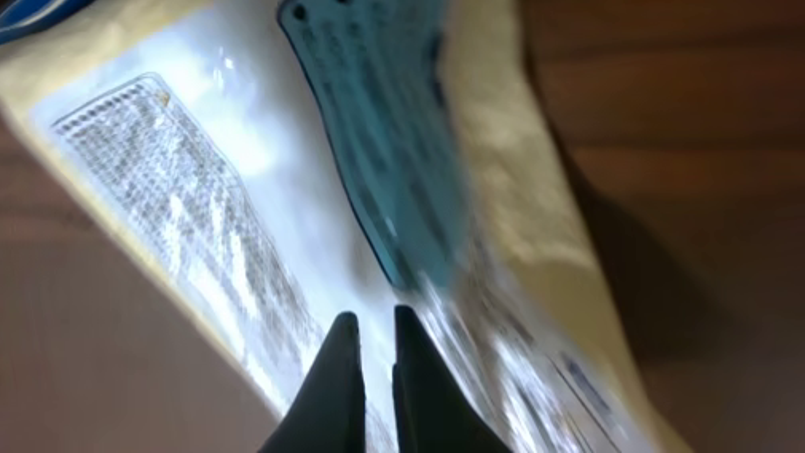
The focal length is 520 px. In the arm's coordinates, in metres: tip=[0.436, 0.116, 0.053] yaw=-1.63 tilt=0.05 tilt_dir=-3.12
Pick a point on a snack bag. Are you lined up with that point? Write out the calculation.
Snack bag: at (273, 109)
Going straight down, the gripper lands at: (362, 194)
Offset right in the picture ≈ -0.024 m
Offset up in the picture ≈ 0.026 m
Picture right, in the arm's axes = (cos(yaw), sin(yaw)) = (cos(-1.63), sin(-1.63)) = (-0.059, -0.998)
Picture up, in the arm's axes = (-sin(yaw), cos(yaw)) = (0.998, -0.059)
Move = offset right · picture right + offset up · picture up = -0.024 · (-0.059, -0.998) + 0.026 · (0.998, -0.059) = (0.027, 0.022) m
Goal = tip + move = (0.436, 0.116) + (0.027, 0.022) = (0.463, 0.138) m
Length of the move = √(0.027² + 0.022²) = 0.035 m
Lined up (within 0.02 m)? 0.035 ≥ 0.02, so no
